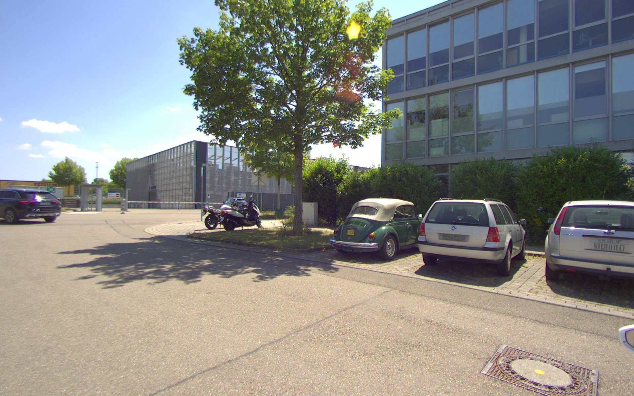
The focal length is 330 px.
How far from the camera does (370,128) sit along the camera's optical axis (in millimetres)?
12232

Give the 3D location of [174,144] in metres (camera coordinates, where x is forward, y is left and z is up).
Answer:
(48.35, 21.48, 8.04)

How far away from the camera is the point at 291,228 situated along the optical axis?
450 inches

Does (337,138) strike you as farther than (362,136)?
No

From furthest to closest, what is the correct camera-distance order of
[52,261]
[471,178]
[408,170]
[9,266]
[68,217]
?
[68,217]
[408,170]
[471,178]
[52,261]
[9,266]

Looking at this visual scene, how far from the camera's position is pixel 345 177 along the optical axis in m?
15.4

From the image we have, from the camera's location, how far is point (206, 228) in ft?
37.3

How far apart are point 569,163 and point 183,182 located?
147 feet

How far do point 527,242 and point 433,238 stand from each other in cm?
596

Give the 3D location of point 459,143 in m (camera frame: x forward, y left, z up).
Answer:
(16.12, -6.92, 2.72)

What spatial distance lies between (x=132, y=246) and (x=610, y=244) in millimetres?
10174

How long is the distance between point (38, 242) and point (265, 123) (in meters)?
7.74

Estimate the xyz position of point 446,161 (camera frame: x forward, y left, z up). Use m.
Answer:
(16.35, -6.40, 1.90)

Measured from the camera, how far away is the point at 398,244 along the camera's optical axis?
8306 millimetres

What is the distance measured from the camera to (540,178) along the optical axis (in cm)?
1041

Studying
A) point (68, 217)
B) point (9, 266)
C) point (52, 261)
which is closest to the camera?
point (9, 266)

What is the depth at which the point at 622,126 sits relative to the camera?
40.7 ft

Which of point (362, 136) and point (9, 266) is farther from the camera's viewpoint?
point (362, 136)

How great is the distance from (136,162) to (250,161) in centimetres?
5068

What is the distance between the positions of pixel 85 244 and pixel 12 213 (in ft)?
34.0

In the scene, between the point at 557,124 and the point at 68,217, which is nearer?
the point at 557,124

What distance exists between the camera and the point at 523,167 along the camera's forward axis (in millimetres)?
11109

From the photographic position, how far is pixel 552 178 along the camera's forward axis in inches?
404
